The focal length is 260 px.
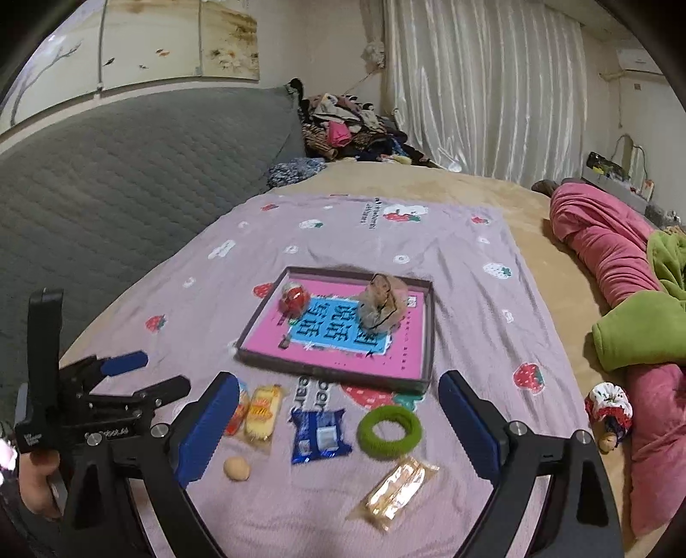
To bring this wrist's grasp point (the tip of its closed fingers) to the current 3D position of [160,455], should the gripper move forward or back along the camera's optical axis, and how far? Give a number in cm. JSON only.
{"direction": "back", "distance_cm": 7.5}

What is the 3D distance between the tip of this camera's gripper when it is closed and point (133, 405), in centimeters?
15.0

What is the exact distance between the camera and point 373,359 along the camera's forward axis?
39.8 cm

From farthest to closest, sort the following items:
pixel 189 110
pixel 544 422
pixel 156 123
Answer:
1. pixel 189 110
2. pixel 156 123
3. pixel 544 422

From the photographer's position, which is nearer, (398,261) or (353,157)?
(398,261)

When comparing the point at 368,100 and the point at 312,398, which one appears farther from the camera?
the point at 368,100

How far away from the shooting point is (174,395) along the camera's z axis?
6.64 inches

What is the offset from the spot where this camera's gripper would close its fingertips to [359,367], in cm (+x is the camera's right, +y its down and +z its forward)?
(2.7, 6.5, 25.9)

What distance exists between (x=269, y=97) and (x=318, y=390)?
163.4 cm

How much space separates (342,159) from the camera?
1.63 meters

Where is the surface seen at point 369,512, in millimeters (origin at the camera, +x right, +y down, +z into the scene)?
(30, 219, 206)

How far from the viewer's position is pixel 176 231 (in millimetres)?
756

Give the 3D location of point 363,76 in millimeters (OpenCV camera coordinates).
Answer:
(226, -2184, 1871)

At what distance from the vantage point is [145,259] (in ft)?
2.13

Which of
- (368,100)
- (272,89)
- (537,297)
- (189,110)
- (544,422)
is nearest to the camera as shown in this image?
(544,422)

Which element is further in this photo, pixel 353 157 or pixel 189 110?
pixel 353 157

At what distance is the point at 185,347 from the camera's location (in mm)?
419

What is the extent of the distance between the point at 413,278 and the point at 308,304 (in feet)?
0.68

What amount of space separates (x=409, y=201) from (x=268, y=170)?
777 millimetres

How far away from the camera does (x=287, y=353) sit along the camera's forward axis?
416mm

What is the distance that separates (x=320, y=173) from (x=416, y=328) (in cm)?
121.9

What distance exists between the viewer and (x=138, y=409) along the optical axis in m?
0.13

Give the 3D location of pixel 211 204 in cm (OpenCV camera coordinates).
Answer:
(-51.0, -37.7, 90.0)

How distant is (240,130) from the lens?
0.99m

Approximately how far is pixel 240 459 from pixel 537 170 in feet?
10.21

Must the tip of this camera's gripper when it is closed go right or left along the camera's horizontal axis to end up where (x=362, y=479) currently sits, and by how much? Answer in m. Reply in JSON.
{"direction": "right", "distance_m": 0.024}

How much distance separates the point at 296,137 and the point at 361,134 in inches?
19.48
